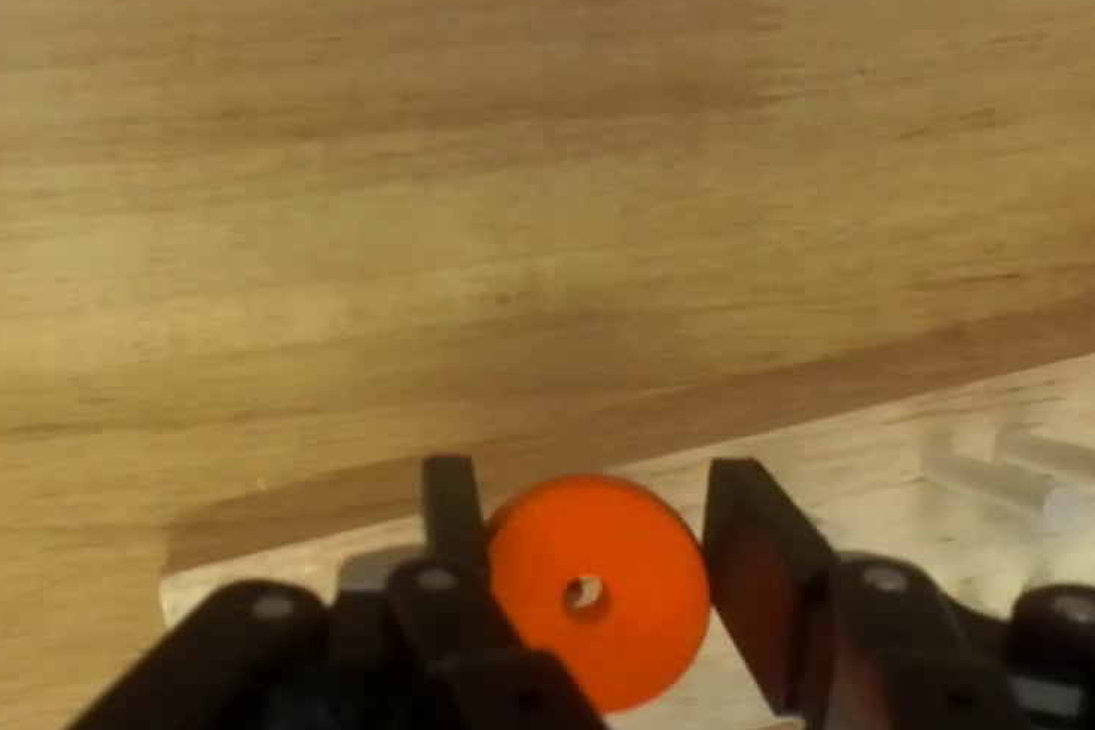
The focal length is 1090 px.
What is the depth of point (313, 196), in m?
0.199
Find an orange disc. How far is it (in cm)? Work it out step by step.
Pixel: (597, 564)
Endpoints: (518, 495), (688, 666)
Size in pixels = √((688 - 518)² + (666 - 495)²) = 241 px
Actual size ≈ 3.7 cm
Distance from the camera = focal length × actual size / size in pixels = 1090 × 3.7 / 241 = 16.7 cm
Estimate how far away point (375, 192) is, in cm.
19.9
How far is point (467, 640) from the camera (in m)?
0.114
